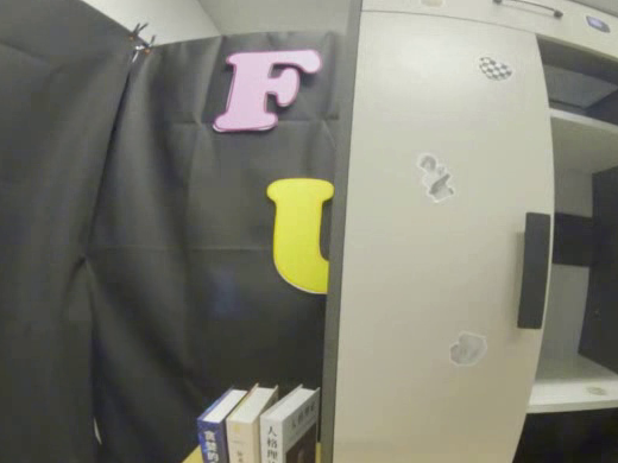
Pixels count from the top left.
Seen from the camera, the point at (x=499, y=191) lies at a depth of 419 millimetres.
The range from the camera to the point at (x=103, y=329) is 897 millimetres.
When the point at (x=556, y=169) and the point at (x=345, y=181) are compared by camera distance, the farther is the point at (x=556, y=169).
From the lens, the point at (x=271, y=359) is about 905 millimetres away.
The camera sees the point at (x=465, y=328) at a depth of 409 millimetres.
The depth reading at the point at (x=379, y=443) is 412 millimetres.
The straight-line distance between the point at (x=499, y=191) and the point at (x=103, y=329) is 985 millimetres.
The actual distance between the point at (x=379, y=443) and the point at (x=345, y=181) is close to 382 millimetres.
